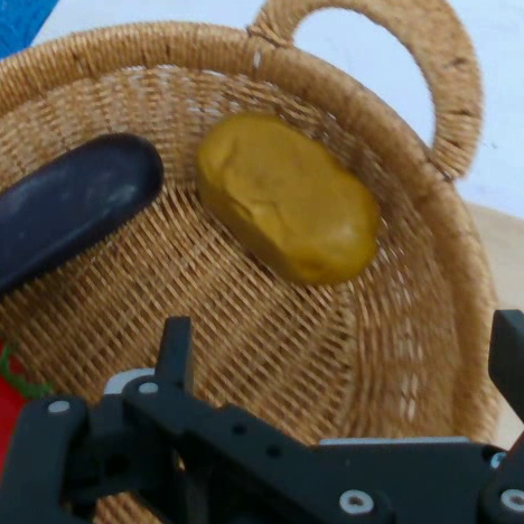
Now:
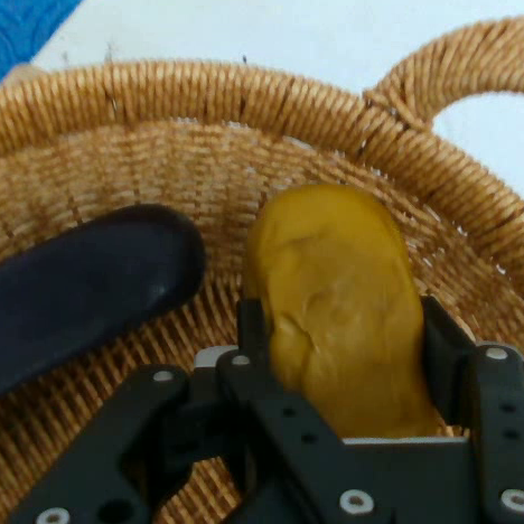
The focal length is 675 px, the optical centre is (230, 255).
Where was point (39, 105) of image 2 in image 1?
[30, 69]
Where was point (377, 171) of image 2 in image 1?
[269, 83]
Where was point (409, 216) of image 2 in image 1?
[299, 113]
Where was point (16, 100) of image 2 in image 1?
[13, 66]
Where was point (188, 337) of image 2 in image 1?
[161, 228]
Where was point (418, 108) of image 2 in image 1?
[280, 31]
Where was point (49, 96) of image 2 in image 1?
[35, 62]
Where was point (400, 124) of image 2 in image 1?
[272, 45]
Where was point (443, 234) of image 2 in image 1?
[322, 120]
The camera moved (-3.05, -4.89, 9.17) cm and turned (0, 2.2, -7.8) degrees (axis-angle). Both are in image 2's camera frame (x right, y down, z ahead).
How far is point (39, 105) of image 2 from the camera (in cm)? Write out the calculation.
Match in image 1: (30, 69)
Lens distortion: small
Corrected for the turn = (30, 69) rotated by (0, -2.2, 7.8) degrees = (29, 39)
Parallax in y = 39 - 105 = -66 px
Pixels from centre = 39 - 255 = -216 px
Depth = (focal length · move down - pixels from centre · move ahead) / parallax = (675 · (-4.89) - (-216) · 9.17) / (-66) = (-3300.75 - (-1980.72)) / (-66) = -1320.03 / (-66) = 20.0 cm
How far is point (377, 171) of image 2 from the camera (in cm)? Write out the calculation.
Match in image 1: (269, 83)
Lens distortion: small
Corrected for the turn = (269, 83) rotated by (0, -2.2, 7.8) degrees = (266, 88)
Parallax in x = 266 - 377 = -111 px
Pixels from centre = 266 - 230 = 36 px
Depth = (focal length · move right - pixels from centre · move ahead) / parallax = (675 · (-3.05) - 36 · 9.17) / (-111) = (-2058.75 - 330.12) / (-111) = -2388.87 / (-111) = 21.5 cm
